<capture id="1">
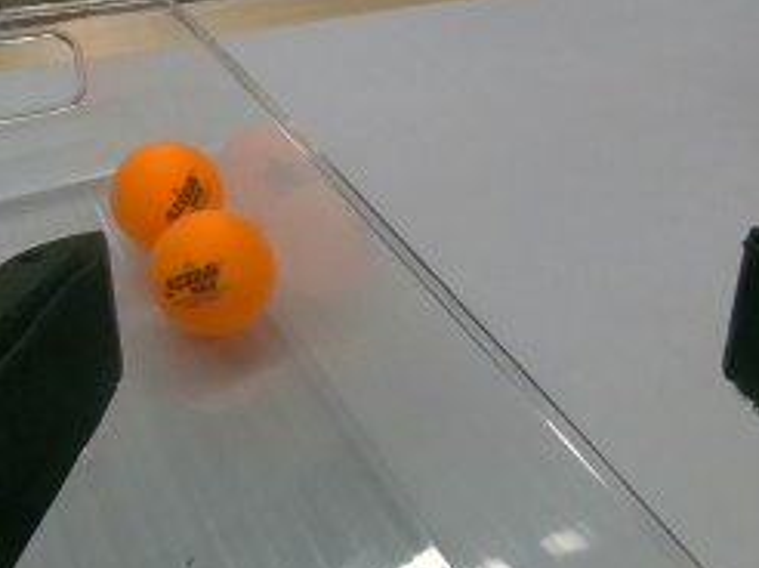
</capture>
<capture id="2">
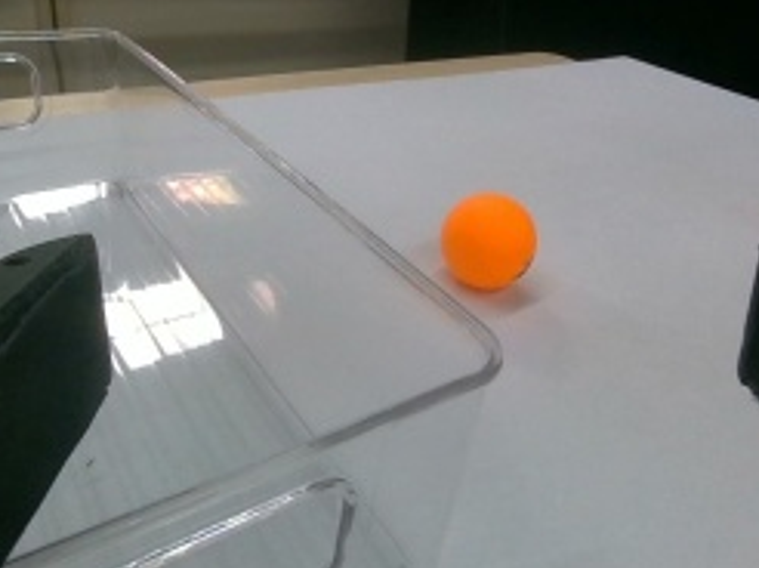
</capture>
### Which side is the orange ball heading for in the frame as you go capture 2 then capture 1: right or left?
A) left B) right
A

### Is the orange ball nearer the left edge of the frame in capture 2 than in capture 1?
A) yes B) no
B

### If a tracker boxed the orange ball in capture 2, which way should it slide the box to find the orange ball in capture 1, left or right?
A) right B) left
B

